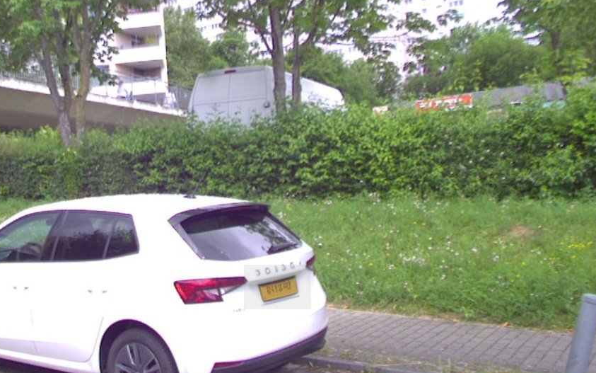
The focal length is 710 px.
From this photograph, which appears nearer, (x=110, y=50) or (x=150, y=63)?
(x=110, y=50)

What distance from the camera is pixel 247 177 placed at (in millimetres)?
12512

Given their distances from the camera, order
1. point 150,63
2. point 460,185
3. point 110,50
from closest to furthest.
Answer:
point 460,185
point 110,50
point 150,63

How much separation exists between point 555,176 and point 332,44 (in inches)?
171

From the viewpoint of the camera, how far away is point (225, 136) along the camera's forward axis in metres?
12.6

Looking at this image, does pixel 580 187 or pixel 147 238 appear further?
pixel 580 187

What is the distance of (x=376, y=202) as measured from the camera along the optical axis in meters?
11.1

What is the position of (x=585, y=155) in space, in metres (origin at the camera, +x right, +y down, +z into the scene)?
(3.68, -0.40, 10.46)

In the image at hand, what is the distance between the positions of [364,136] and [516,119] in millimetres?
2113

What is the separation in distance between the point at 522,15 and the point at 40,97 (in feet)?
63.2

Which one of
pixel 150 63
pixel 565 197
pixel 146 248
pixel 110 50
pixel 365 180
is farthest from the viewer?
pixel 150 63

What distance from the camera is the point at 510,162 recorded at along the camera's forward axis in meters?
10.8

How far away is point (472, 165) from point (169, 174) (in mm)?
5249

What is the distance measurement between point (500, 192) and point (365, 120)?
2.22 meters

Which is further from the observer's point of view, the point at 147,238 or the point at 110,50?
the point at 110,50

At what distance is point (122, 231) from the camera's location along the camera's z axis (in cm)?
478

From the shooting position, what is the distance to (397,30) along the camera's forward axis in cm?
1375

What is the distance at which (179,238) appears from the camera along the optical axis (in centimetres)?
460

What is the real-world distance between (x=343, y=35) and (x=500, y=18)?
262 cm

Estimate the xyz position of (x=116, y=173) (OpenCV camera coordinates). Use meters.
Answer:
(-3.54, -0.26, 13.46)

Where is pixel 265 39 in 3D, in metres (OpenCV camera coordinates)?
(-0.62, -2.59, 13.07)

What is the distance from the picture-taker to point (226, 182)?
12.7 meters

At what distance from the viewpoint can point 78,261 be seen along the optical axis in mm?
4995
